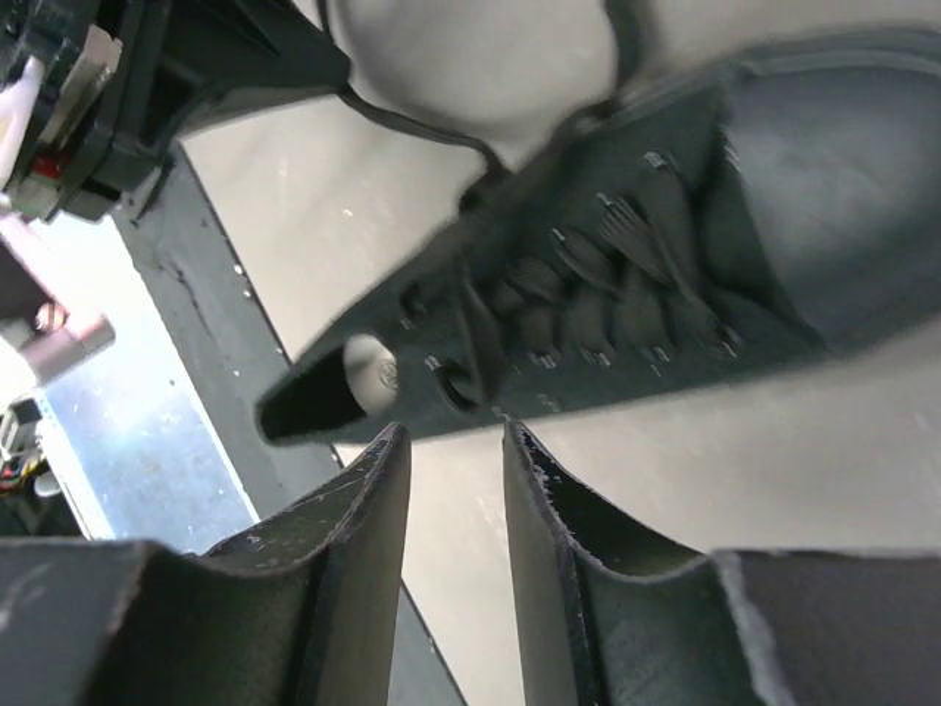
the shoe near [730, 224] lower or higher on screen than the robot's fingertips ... Higher.
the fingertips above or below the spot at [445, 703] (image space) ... Above.
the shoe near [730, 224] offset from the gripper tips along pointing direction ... 31 mm.
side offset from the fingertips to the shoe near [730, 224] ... Right 65 mm.
